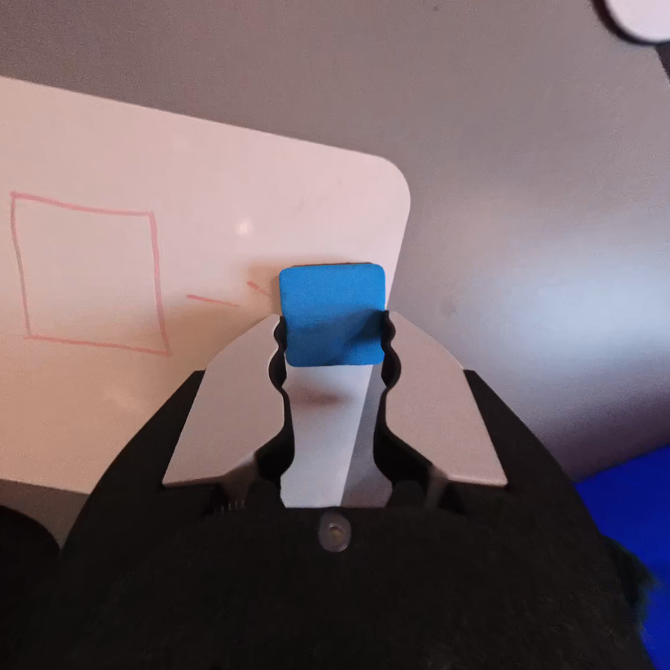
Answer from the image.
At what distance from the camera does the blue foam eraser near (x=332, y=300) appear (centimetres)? 13.4 centimetres.
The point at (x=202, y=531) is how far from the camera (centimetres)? 4.9 centimetres.
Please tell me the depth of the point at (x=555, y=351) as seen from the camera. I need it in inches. 6.3 inches.
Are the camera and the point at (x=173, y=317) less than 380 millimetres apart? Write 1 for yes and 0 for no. 1
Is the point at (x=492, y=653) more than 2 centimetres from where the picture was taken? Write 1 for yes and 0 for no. 1
